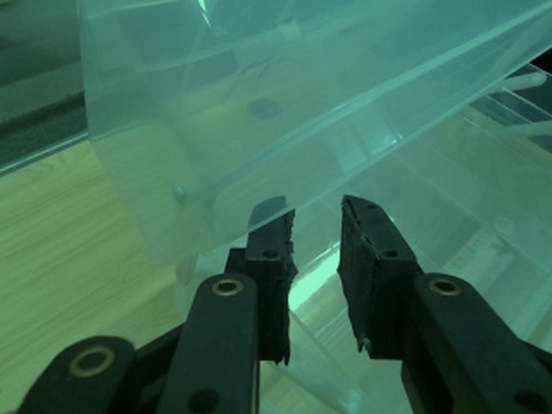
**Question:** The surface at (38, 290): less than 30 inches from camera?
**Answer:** Yes

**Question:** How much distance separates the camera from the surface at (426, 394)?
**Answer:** About 2.6 inches

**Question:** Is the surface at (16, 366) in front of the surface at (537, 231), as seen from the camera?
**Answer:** Yes

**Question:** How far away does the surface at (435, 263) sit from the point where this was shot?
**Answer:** About 14.3 inches

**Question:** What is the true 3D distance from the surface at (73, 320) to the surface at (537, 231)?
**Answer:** About 18.2 inches

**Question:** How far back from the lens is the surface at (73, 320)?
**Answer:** About 11.8 inches

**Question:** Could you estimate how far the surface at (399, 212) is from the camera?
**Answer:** About 15.7 inches

